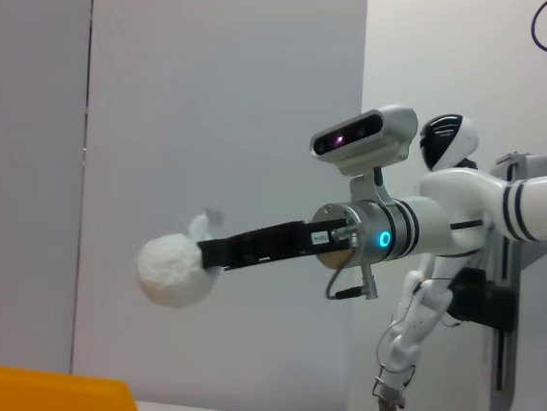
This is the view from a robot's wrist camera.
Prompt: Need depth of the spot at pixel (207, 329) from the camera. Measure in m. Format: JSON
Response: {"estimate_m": 0.831}

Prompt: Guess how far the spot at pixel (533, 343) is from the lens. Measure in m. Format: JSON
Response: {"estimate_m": 1.873}

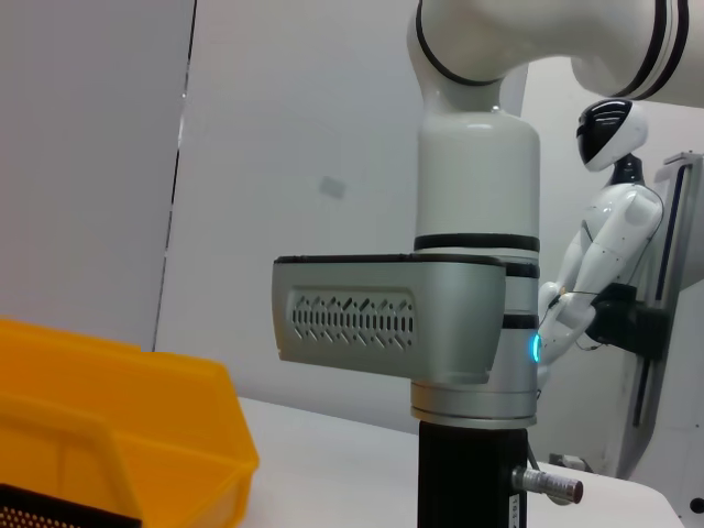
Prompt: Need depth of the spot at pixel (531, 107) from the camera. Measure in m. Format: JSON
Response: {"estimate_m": 2.366}

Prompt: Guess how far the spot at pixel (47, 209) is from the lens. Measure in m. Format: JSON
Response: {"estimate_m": 0.652}

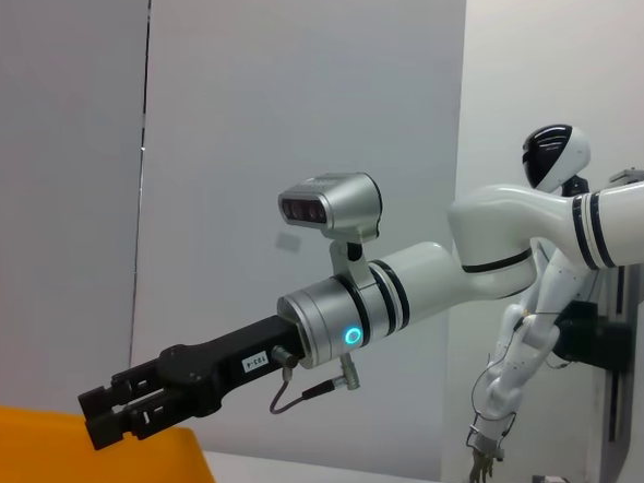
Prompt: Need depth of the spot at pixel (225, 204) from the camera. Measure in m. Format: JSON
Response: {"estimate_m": 0.846}

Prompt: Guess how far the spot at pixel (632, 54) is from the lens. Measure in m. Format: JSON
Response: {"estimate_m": 2.281}

